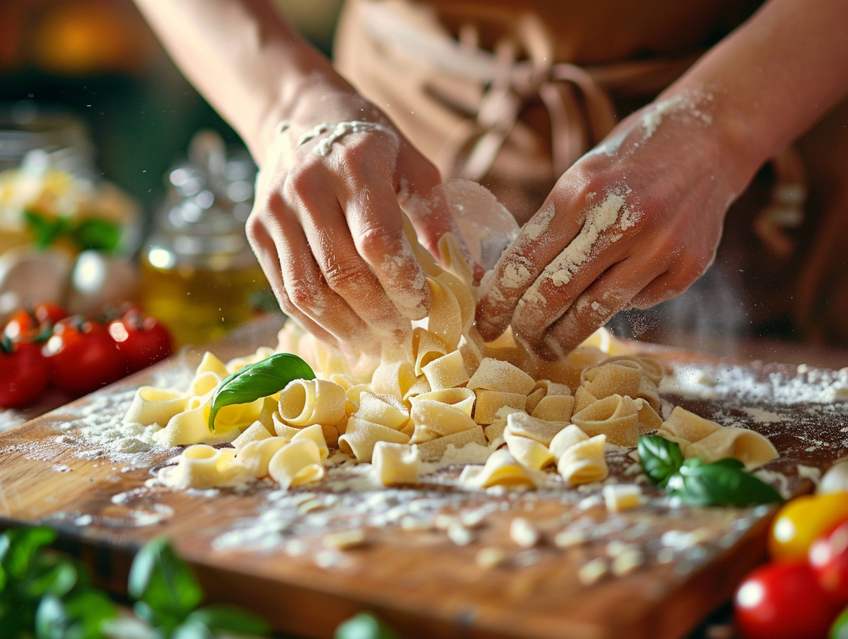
A string stretched from the glass jar with olive oil at (204, 247) to the red cherry tomato at (82, 357) would measure 14.4 cm.
A string stretched from the basil sprig at (701, 476) to the pile of pasta at (435, 407) would measure 14.2 cm.
The longest visible dimension of the glass jar with olive oil at (204, 247) is 14.9 cm.
The physical length of the pile of pasta at (435, 407) comes to roughly 32.0 cm.
A grasp on the glass jar with olive oil at (204, 247) requires a jaw opening of about 7.5 cm.
Of the pair the glass jar with olive oil at (204, 247) and the pile of pasta at (435, 407), the one farther out is the glass jar with olive oil.
